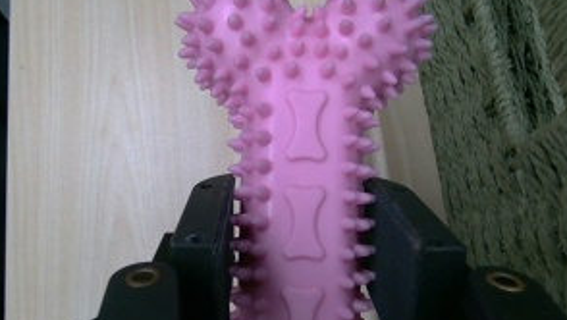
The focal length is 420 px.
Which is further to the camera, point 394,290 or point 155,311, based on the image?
point 394,290

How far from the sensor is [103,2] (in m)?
0.26

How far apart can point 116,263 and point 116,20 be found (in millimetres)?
149

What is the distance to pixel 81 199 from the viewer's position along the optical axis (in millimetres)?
232

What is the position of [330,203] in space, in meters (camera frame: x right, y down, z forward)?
(0.009, 0.008, 0.078)

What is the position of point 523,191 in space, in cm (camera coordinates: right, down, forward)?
(8.2, 1.1, 14.9)

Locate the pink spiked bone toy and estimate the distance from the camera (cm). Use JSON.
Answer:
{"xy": [305, 139], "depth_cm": 7.8}

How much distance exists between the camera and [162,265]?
0.218 feet

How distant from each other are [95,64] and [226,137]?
9.6 centimetres

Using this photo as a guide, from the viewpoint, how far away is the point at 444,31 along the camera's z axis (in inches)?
7.86

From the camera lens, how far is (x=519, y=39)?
0.780ft

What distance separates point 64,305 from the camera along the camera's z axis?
21.8 cm

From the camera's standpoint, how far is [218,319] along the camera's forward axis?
2.69 inches

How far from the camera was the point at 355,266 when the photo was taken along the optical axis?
0.259ft

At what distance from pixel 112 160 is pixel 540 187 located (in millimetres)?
206

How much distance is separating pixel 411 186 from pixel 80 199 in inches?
7.25

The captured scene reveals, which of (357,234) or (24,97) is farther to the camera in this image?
(24,97)

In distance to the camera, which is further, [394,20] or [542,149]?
[542,149]
